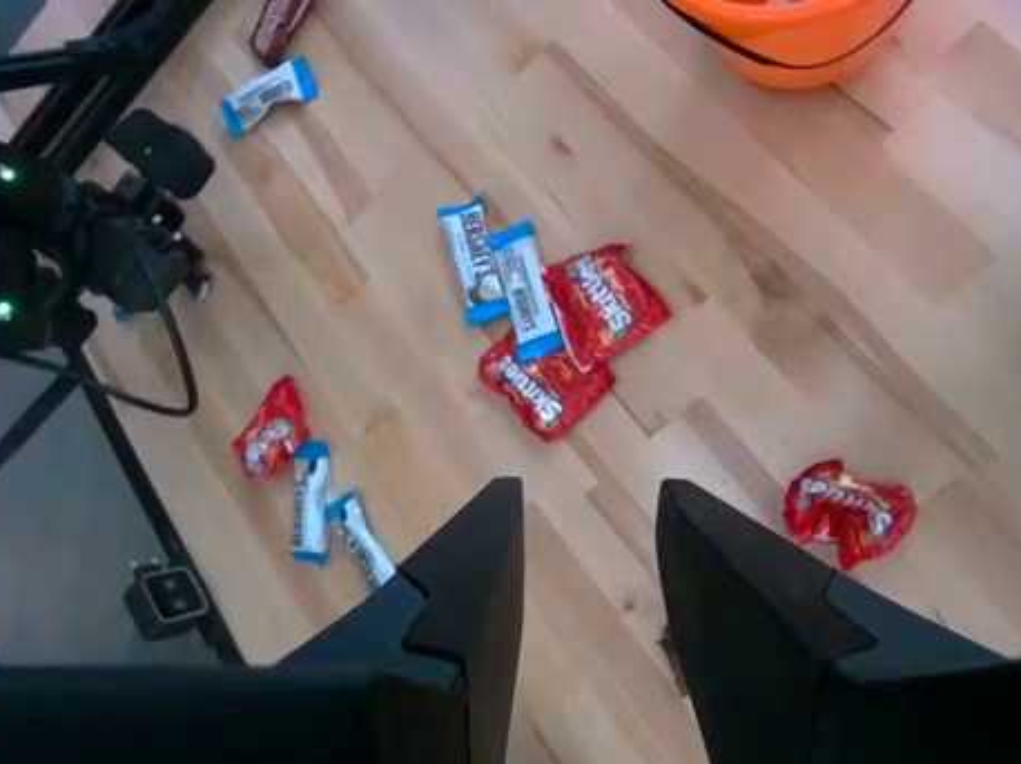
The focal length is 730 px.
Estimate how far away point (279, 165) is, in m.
0.608
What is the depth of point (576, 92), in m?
0.511
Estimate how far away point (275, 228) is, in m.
0.603
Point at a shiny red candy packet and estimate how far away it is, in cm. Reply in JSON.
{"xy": [843, 511], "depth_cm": 40.4}
